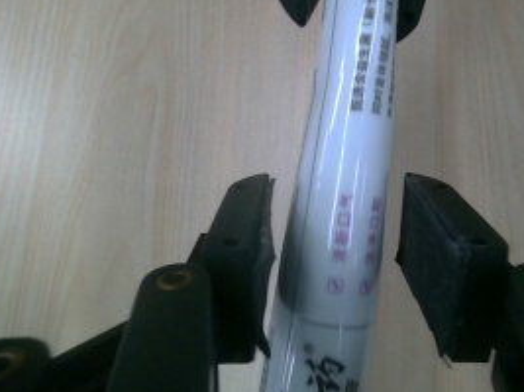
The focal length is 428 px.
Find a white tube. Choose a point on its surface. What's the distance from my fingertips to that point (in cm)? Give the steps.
Where the fingertips would meet: at (332, 211), depth ~ 11.4 cm
White tube: at (342, 190), depth ~ 7.2 cm
Forward = object depth - fingertip depth = 7.2 - 11.4 = -4.2 cm
Right of the fingertips ~ -0.2 cm
Down from the fingertips ~ -0.6 cm
Straight-line distance = sqrt(forward**2 + right**2 + down**2) = sqrt((-4.2)**2 + (-0.2)**2 + (-0.6)**2) = 4.2 cm
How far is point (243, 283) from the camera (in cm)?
7.3
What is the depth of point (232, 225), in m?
0.080
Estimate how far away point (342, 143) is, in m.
0.074
